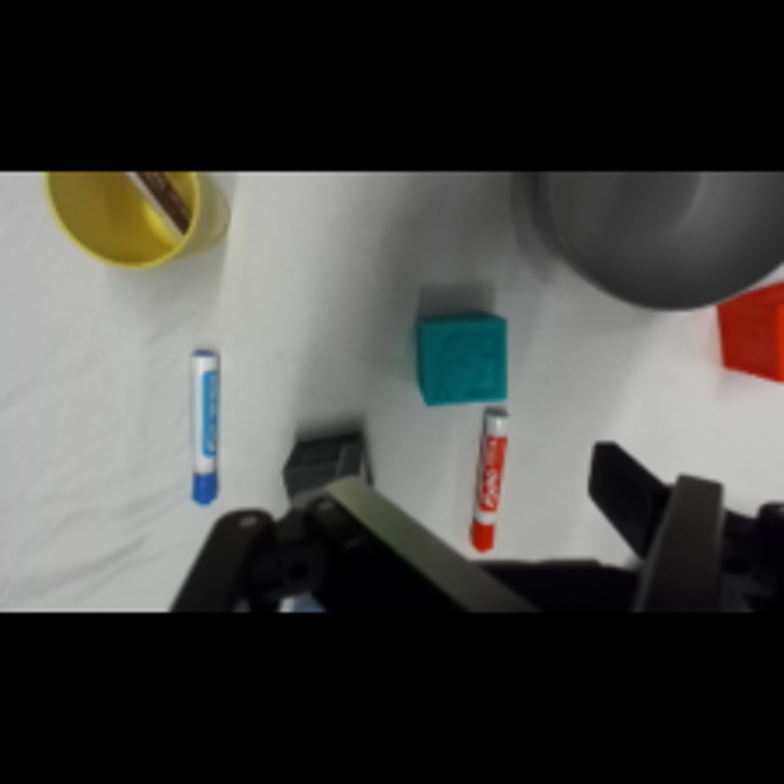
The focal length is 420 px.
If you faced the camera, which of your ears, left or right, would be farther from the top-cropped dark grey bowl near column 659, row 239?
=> right
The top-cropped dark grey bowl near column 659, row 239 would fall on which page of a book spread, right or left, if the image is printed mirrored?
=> left
